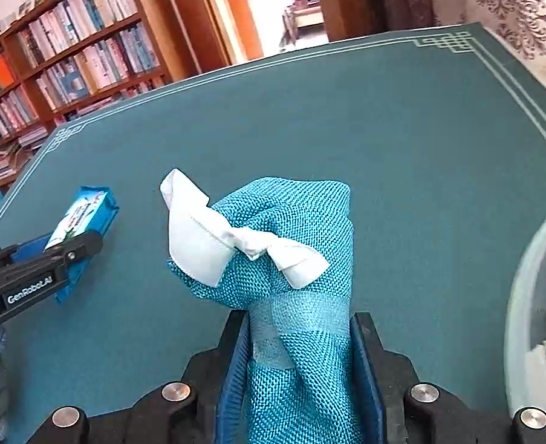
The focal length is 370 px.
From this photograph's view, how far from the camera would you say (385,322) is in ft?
0.64

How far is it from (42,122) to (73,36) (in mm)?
507

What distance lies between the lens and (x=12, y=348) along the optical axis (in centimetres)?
26.9

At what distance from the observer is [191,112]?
464mm

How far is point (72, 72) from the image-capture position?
1.45 meters

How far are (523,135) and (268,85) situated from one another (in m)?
0.31

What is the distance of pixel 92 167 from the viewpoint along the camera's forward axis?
45.1cm

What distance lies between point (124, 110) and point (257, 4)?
2493mm

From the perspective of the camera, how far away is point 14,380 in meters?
0.24

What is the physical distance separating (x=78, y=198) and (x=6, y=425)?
0.21 metres

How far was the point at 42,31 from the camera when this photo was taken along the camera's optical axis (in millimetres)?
1316

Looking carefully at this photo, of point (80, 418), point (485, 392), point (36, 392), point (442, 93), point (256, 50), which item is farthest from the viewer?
point (256, 50)

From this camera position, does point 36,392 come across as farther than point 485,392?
Yes

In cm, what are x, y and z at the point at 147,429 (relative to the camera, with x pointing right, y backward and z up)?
(-2.6, -6.4, -4.2)

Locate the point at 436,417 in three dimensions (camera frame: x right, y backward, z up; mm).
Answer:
(34, -65, -41)

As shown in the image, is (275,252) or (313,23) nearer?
(275,252)

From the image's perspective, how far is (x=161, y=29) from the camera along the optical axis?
1281 millimetres

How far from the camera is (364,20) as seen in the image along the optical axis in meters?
0.81

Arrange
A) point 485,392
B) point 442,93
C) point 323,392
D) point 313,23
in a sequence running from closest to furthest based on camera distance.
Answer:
point 323,392
point 485,392
point 442,93
point 313,23

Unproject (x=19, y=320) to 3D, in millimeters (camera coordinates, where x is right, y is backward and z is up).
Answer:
(-248, -291, -94)

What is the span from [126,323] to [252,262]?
0.601ft

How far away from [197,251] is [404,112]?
284mm
